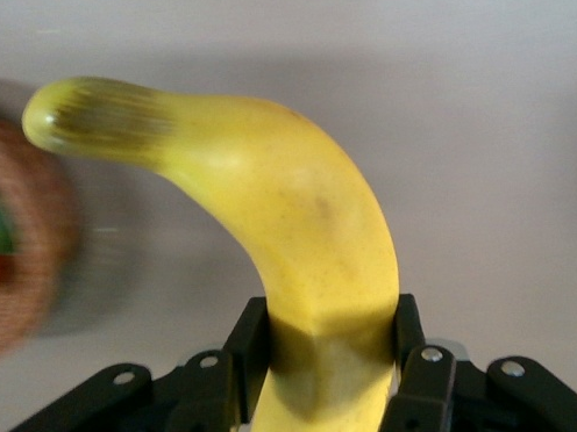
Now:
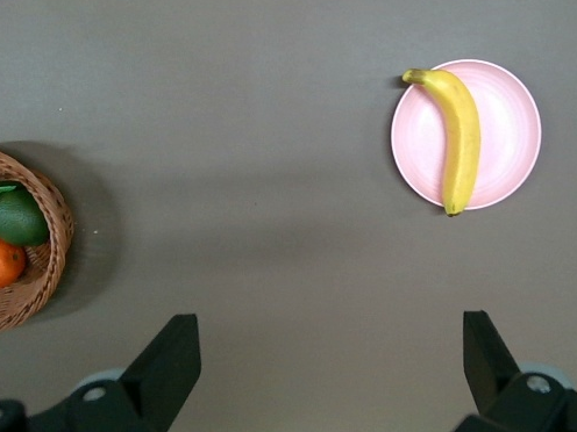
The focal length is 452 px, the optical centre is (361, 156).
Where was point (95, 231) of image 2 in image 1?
[106, 228]
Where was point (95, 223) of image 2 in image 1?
[108, 217]
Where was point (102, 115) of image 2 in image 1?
[117, 49]
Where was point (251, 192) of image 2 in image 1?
hidden
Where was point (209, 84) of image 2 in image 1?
[299, 9]
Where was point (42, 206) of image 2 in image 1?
[13, 202]
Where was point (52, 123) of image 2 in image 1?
[39, 55]
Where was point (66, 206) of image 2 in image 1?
[64, 187]
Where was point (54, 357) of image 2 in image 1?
[55, 383]
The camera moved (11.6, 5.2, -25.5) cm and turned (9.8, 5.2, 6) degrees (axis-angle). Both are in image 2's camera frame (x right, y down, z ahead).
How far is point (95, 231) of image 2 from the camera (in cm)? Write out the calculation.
Match in image 1: (106, 228)
Lens distortion: small
Without the rotation = (106, 228) rotated by (-9.8, -5.2, -6) degrees = (48, 349)
Disparity in y = 349 - 231 = 118 px
Pixels from centre = 349 - 156 = 193 px
Depth = (focal length · move down - pixels from centre · move ahead) / disparity = (452 · 5.2 - 193 · (-25.5)) / 118 = (2350.4 - (-4921.5)) / 118 = 7271.9 / 118 = 61.6 cm
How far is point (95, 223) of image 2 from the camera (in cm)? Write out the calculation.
Match in image 1: (108, 217)
Lens distortion: small
Without the rotation = (108, 217) rotated by (-9.8, -5.2, -6) degrees = (51, 336)
Disparity in y = 336 - 223 = 113 px
Pixels from centre = 336 - 156 = 180 px
Depth = (focal length · move down - pixels from centre · move ahead) / disparity = (452 · 5.2 - 180 · (-25.5)) / 113 = (2350.4 - (-4590)) / 113 = 6940.4 / 113 = 61.4 cm
